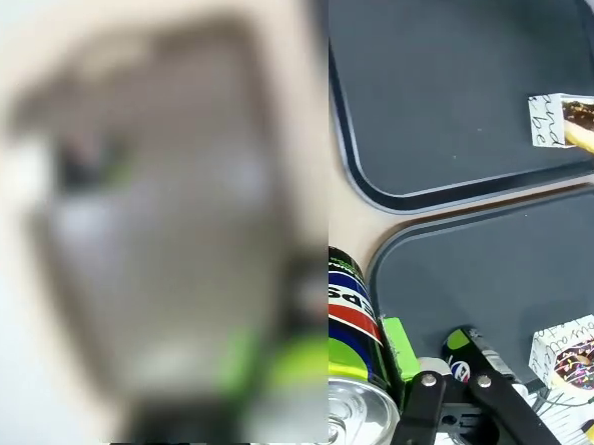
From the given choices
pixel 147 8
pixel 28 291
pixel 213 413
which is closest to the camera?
pixel 213 413

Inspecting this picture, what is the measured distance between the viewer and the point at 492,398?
0.084m

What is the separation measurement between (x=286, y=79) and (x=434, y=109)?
136mm

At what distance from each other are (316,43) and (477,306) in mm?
312

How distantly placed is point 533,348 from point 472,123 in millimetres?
285

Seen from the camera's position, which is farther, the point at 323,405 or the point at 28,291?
the point at 28,291

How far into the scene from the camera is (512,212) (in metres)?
0.329

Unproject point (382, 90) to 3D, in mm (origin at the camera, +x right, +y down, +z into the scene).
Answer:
(76, -119, 305)

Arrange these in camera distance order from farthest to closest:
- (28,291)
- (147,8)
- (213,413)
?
(28,291)
(147,8)
(213,413)

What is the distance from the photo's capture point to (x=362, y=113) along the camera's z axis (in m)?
0.309

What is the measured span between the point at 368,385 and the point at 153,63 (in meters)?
0.321

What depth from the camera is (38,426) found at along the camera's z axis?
1.370ft

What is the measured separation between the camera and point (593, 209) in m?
0.325

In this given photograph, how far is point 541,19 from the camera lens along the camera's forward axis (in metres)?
0.278

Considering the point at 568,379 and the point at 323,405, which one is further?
the point at 568,379

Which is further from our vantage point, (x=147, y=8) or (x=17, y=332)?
(x=17, y=332)

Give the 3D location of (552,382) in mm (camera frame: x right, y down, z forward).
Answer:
(300, 181, 318)

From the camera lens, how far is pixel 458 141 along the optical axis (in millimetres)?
314

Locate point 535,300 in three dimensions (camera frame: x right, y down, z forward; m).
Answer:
(0.279, 0.087, 0.352)

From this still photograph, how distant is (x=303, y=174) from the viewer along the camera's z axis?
1.063 feet

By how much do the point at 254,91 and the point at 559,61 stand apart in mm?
323

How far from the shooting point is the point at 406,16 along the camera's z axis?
0.942 feet

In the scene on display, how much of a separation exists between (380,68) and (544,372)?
0.383m
